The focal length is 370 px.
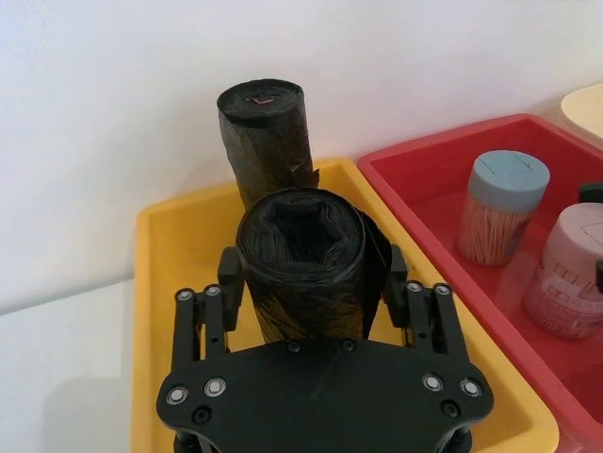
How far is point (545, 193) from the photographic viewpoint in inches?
13.72

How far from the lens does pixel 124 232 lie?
0.318 metres

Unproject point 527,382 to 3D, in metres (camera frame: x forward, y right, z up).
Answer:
(0.178, 0.110, -0.075)

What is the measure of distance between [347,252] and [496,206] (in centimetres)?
19.1

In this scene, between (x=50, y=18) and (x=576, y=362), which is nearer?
(x=50, y=18)

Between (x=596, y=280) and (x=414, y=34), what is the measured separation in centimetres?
20.9

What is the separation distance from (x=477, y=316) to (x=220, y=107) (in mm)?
183

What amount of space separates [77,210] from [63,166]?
0.041 m

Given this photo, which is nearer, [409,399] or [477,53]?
[409,399]

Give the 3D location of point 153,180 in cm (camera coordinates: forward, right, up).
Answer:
(29.3, -11.7, 3.7)

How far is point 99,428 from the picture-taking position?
0.247 meters

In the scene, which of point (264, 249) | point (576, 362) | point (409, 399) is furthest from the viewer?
point (576, 362)

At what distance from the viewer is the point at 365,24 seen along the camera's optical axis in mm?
262

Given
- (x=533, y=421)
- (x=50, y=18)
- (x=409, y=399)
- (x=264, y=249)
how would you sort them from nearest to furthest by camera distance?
(x=409, y=399), (x=264, y=249), (x=533, y=421), (x=50, y=18)

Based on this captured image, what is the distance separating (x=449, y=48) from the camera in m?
0.299

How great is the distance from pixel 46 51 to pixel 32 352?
0.226 metres

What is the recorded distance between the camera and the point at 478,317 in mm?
205

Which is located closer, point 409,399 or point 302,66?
point 409,399

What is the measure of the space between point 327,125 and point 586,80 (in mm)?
285

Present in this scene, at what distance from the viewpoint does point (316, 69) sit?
26.9 centimetres

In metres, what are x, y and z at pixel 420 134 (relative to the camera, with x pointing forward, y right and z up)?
(0.341, 0.111, 0.086)

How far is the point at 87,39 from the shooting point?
217 millimetres

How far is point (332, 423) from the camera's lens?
95 millimetres
